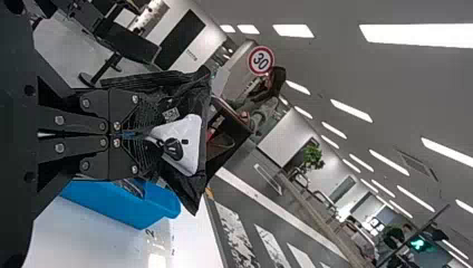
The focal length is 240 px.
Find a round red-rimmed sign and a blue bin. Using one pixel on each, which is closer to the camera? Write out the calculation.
Round red-rimmed sign: at (261, 55), depth ≈ 372.9 cm
Blue bin: at (100, 197), depth ≈ 37.7 cm
Comparison: 37.7 < 372.9
Closer to the camera: blue bin
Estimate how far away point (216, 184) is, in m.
3.367
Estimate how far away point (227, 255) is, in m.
2.054
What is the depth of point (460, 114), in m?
2.827
